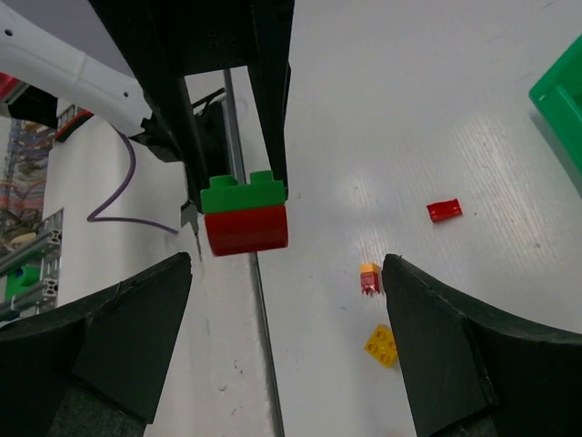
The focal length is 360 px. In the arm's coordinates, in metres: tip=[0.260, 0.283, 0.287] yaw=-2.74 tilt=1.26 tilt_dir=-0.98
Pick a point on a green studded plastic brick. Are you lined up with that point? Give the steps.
Green studded plastic brick: pixel (225, 196)
Spot straight below the gripper: (285, 261)
Error right in the picture ≈ -0.008 m
Error up in the picture ≈ 0.020 m
Picture right, in the arm's axes = (cos(yaw), sin(yaw)) = (cos(-2.74), sin(-2.74)) = (-0.920, -0.391)
Picture up, in the arm's axes = (-sin(yaw), cos(yaw)) = (0.391, -0.920)
Move = error right × picture right + error up × picture up = -0.008 × (-0.920, -0.391) + 0.020 × (0.391, -0.920) = (0.015, -0.015) m
Goal = tip + move = (0.260, 0.283) + (0.015, -0.015) = (0.275, 0.268) m
Distance to move = √(0.015² + (-0.015)²) = 0.021 m
Lined up (within 0.02 m)? 0.021 ≥ 0.02, so no
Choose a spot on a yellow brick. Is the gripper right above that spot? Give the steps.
Yellow brick: pixel (380, 346)
Spot straight below the gripper: (285, 261)
Error right in the picture ≈ -0.049 m, after correcting for the viewing angle (in raw pixels, the point is right of the landing spot)
Error up in the picture ≈ -0.038 m
Picture right, in the arm's axes = (cos(yaw), sin(yaw)) = (cos(-2.74), sin(-2.74)) = (-0.920, -0.391)
Picture up, in the arm's axes = (-sin(yaw), cos(yaw)) = (0.391, -0.920)
Move = error right × picture right + error up × picture up = -0.049 × (-0.920, -0.391) + (-0.038) × (0.391, -0.920) = (0.030, 0.054) m
Goal = tip + move = (0.260, 0.283) + (0.030, 0.054) = (0.290, 0.337) m
Distance to move = √(0.030² + 0.054²) = 0.062 m
Lined up (within 0.02 m)? 0.062 ≥ 0.02, so no
